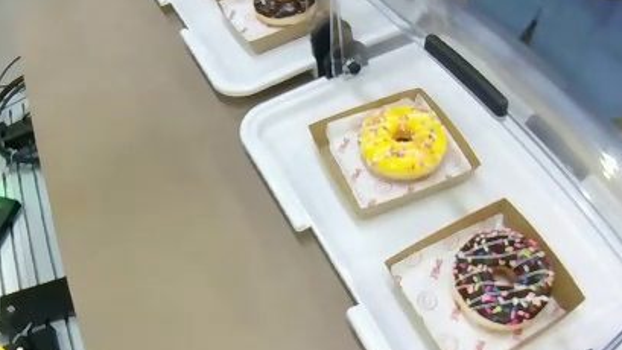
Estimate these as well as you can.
[request] Tell me if the yellow donut located at [403, 139] is wider than 20 centimetres. Return a boolean.
[reply] false
[request] Guess how far the sprinkled donut located at [501, 271] is from the lens. I need it in centimeters.
[reply] 43.6 centimetres
[request] What's the straight distance from the sprinkled donut located at [501, 271] over to the yellow donut located at [403, 139]? I need it in centimeters.
[reply] 18.9 centimetres
